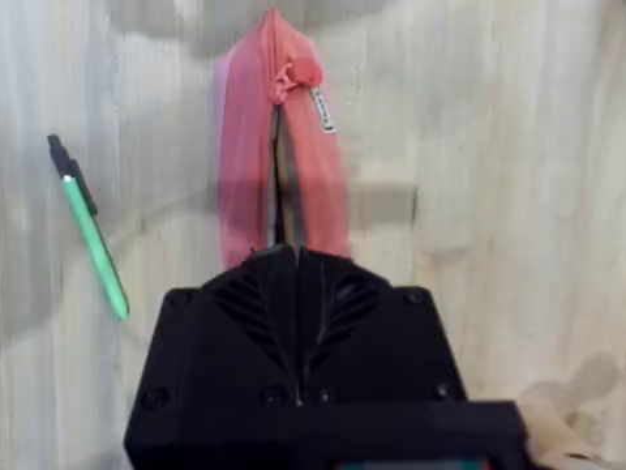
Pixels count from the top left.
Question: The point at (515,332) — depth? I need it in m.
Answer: 0.403 metres

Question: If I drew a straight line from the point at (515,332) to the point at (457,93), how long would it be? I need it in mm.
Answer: 200 millimetres

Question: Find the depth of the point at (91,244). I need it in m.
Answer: 0.351 metres

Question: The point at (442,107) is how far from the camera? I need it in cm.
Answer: 37.0 centimetres

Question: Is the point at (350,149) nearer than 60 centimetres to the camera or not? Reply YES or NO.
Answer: YES

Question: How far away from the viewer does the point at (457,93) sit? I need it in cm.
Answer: 36.9 centimetres

